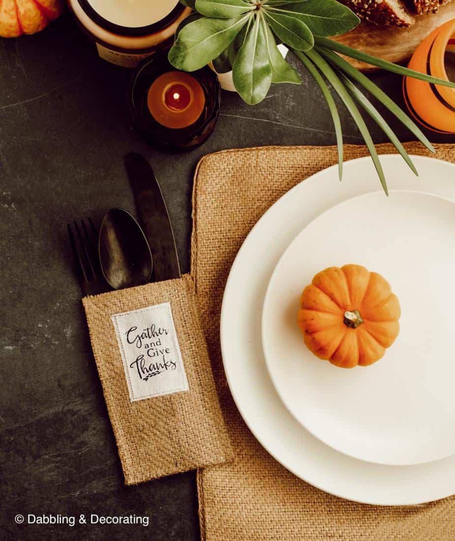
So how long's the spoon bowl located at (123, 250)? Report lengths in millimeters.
62 mm

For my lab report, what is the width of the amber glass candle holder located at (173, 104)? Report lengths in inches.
2.8 in

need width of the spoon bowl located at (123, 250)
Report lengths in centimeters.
3.9 cm

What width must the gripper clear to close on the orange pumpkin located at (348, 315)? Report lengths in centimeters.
7.5 cm

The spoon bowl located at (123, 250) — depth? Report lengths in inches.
22.4 in

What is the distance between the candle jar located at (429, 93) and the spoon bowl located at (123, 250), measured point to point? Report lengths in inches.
10.3 in

